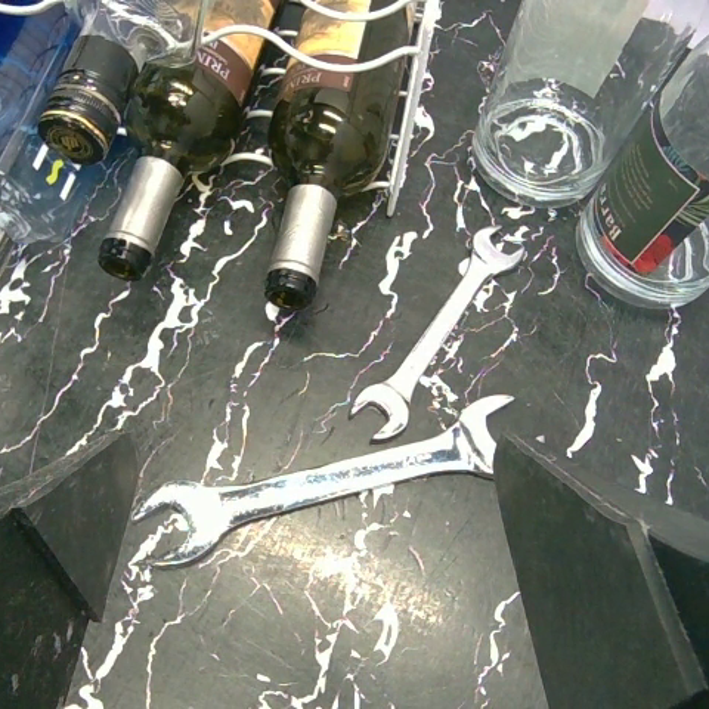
Operator: how far forward must the claw go to be level with the bottle at pixel column 333, row 118
Give it in cm.
Robot: Approximately 26.2 cm.
Operator: How far must the arm move sideways so the gripper is aligned with the bottle at pixel column 333, row 118, in cm?
Robot: Right by 1.1 cm.
